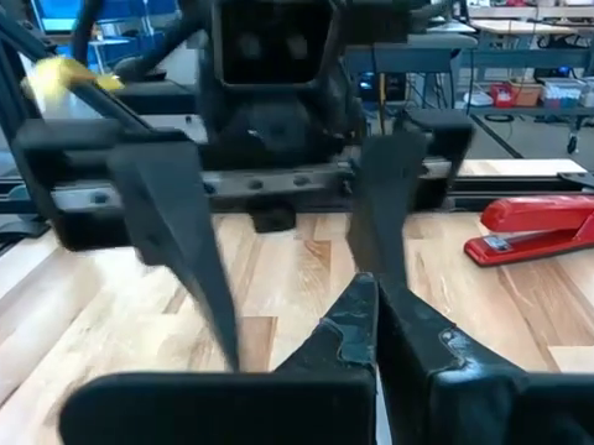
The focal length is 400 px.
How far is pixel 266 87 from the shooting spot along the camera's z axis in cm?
16.3

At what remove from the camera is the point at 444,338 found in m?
0.07

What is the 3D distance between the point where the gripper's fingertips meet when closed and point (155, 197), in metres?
0.08

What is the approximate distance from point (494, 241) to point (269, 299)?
19.3 cm

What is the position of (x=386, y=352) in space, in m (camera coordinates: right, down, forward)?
(0.019, 0.027, 0.082)

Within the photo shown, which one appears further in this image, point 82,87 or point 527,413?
point 82,87

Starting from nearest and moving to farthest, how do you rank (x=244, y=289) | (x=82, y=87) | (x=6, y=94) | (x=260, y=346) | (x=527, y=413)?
1. (x=527, y=413)
2. (x=82, y=87)
3. (x=260, y=346)
4. (x=244, y=289)
5. (x=6, y=94)

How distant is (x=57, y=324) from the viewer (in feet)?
0.95

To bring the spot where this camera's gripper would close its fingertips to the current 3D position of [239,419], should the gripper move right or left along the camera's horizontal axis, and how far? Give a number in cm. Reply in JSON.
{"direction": "left", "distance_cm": 2.7}

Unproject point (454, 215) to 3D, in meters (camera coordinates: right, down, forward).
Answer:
(0.151, -0.007, 0.369)

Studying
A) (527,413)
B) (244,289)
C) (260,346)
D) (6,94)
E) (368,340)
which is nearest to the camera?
(527,413)

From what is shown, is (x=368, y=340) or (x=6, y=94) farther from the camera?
(x=6, y=94)

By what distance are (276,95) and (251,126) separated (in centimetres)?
1.6

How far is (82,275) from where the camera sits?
33.1 cm

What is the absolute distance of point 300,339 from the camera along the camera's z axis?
0.857 ft

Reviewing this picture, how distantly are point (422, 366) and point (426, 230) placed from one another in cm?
30.8

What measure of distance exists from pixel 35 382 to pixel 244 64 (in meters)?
0.23

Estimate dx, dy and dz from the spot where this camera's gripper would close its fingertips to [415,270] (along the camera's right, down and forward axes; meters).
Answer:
(0.072, 0.019, 0.201)

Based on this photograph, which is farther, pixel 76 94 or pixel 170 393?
pixel 76 94

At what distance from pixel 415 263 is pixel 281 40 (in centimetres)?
21.3

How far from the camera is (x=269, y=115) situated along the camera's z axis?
165 mm

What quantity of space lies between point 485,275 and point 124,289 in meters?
0.28

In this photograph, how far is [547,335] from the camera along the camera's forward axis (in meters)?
0.24

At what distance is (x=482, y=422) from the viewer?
0.04 meters

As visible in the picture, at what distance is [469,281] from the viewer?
0.29 m

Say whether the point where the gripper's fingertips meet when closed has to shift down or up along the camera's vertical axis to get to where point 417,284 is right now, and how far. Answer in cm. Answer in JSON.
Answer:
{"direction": "down", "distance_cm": 2.8}

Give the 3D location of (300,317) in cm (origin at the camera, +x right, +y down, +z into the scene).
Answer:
(0.3, 6.5, 27.7)
